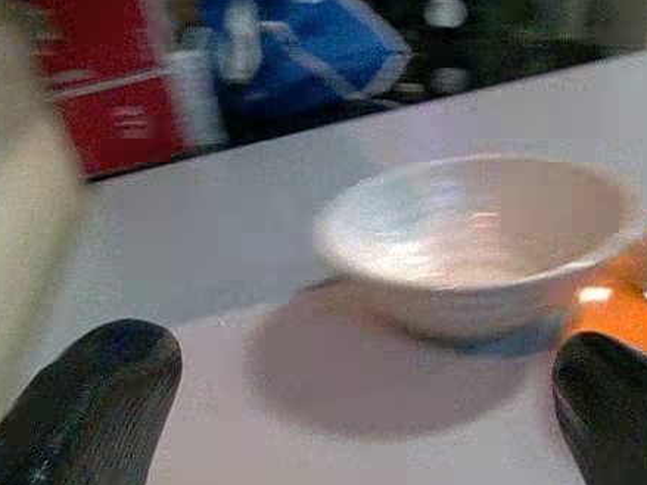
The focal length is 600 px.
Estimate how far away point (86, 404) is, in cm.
6.9
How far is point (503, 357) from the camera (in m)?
0.301
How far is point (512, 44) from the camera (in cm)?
93.4
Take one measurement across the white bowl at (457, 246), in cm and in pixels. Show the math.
Physical size ≈ 13.9 cm
Endpoints: (319, 246), (624, 246)
Size in pixels = 624 − 319 = 305 px
